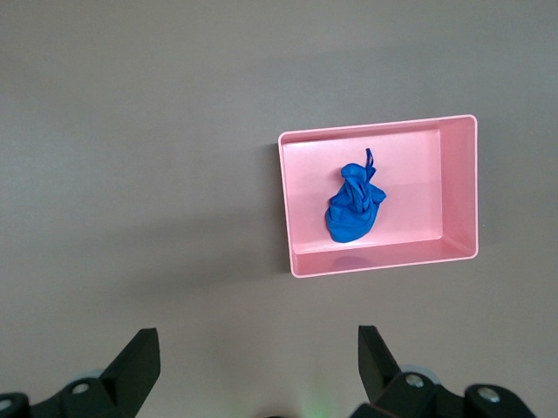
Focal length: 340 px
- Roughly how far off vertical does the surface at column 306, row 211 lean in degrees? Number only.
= 89
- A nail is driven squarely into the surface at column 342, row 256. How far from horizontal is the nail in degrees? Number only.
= 7
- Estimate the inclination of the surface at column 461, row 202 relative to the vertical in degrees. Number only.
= 5
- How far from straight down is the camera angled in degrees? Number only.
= 9
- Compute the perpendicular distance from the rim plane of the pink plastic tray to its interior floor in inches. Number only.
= 3.5
